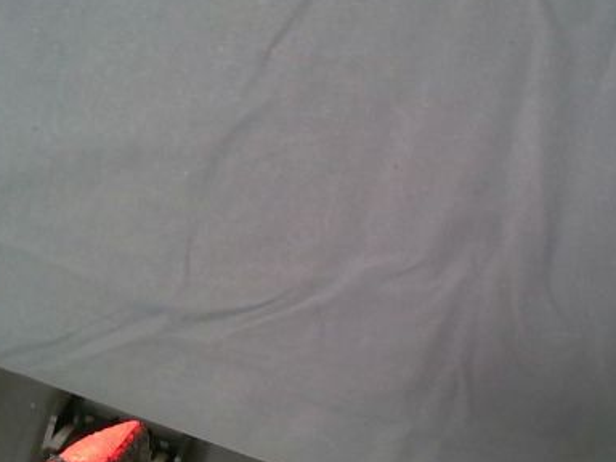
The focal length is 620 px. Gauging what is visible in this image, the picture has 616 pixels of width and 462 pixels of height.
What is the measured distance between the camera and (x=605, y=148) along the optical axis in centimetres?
29.8

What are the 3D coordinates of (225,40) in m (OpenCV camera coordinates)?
(-0.038, -0.090, 0.310)

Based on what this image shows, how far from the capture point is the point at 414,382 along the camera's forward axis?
309 mm

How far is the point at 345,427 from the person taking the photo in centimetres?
31.1

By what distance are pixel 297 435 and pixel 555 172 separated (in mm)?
188

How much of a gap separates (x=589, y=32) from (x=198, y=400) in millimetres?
267

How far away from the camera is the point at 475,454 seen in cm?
30.7

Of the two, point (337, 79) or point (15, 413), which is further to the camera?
point (15, 413)

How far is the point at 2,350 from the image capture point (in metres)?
0.319

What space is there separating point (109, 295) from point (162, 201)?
2.10 inches

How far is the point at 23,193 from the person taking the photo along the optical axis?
320 mm

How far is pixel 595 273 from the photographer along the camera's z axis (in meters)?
0.301

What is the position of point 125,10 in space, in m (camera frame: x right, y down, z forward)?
(-0.084, -0.103, 0.314)

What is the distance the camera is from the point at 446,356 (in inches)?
12.14

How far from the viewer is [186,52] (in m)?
0.312

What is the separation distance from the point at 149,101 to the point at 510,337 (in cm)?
21.4

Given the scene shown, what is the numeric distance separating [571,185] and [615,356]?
0.094 meters

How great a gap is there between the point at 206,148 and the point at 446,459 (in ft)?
0.656

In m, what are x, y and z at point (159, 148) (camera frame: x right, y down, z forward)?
(-0.070, -0.039, 0.316)

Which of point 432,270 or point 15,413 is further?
point 15,413
